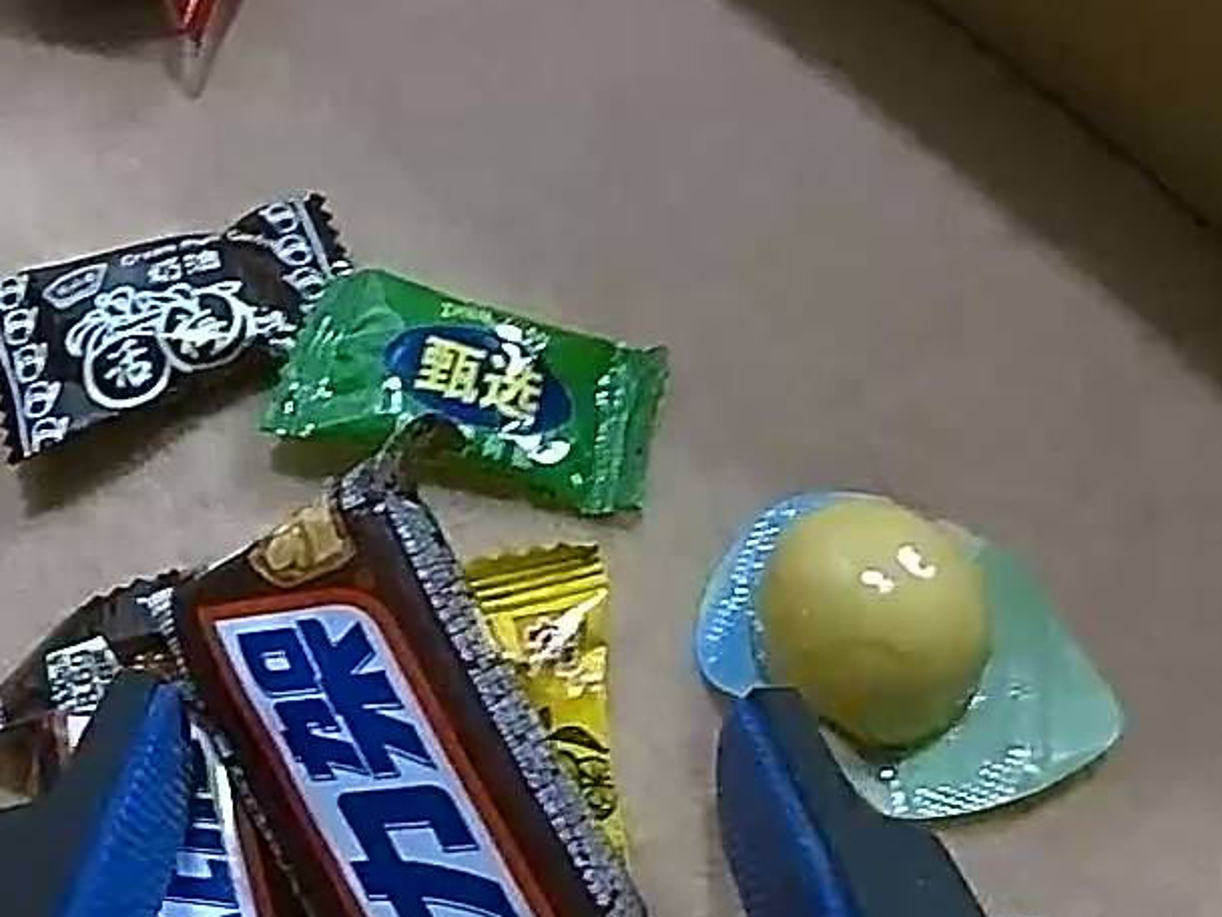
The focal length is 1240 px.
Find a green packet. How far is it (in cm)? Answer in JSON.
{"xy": [560, 408], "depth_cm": 15.4}
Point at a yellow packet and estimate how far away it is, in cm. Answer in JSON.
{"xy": [538, 598], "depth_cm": 13.7}
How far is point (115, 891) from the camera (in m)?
0.09
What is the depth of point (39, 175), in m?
0.18
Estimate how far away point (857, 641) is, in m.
0.13
